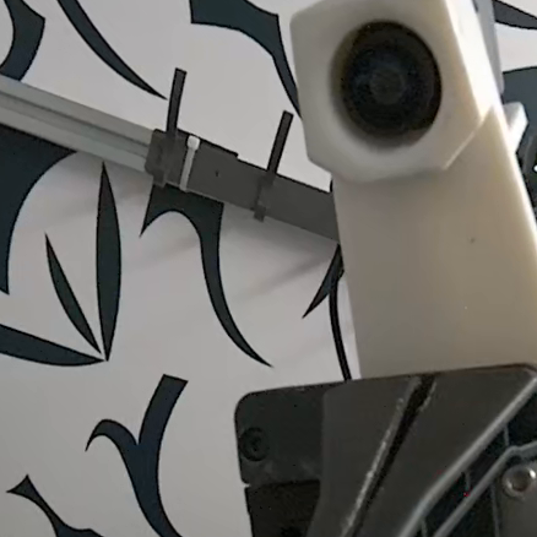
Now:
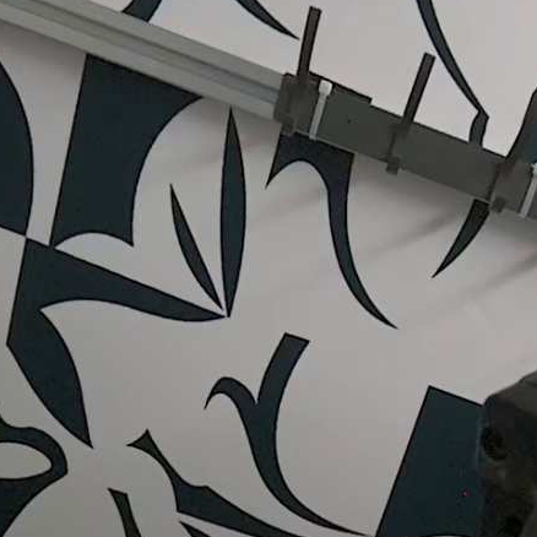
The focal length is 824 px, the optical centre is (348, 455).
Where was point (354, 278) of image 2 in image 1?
[229, 320]
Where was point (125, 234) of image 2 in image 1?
[0, 283]
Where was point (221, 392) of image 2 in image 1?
[101, 434]
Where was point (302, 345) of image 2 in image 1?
[180, 385]
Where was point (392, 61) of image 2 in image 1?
[256, 120]
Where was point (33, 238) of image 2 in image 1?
out of view
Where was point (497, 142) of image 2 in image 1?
hidden
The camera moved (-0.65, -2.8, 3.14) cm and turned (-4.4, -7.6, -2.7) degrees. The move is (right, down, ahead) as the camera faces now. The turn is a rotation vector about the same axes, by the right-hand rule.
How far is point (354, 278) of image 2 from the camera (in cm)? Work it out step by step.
Match in image 1: (229, 320)
Lens distortion: small, but non-square pixels can throw off triangulation
Estimated depth ~ 62.6 cm
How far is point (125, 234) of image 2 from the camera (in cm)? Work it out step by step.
Match in image 1: (0, 283)
Lens distortion: small, but non-square pixels can throw off triangulation
Estimated depth ~ 62.5 cm
